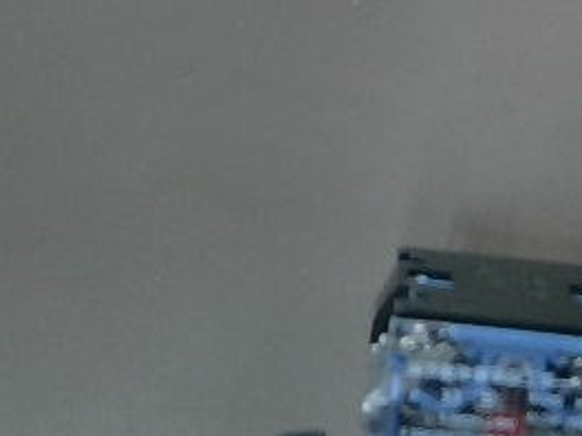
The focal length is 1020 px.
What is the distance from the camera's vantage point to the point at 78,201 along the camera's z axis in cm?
18.5

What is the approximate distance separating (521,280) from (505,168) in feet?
0.08

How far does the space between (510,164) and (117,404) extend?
3.17 inches

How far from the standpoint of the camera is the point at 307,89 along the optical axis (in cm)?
17.5

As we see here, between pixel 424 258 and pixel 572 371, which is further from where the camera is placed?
pixel 424 258

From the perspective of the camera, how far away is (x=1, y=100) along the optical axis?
18.7 cm

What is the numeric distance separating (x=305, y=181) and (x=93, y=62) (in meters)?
0.04

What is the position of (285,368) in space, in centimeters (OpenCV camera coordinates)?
(-0.1, 2.6, 18.0)

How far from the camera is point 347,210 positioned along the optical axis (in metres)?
0.17

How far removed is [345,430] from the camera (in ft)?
0.59

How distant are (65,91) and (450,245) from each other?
0.239 ft

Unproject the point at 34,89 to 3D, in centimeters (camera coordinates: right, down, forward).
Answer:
(-4.5, -2.3, 18.5)

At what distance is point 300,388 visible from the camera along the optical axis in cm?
17.9

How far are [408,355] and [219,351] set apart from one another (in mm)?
53

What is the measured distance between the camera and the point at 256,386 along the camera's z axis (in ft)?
0.59

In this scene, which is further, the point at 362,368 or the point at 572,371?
the point at 362,368

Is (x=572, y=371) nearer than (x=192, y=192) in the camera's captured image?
Yes

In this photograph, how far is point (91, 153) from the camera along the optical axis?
184 millimetres

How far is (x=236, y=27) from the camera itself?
0.578 feet

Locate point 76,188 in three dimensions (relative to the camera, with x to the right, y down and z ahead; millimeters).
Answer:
(-38, -5, 185)
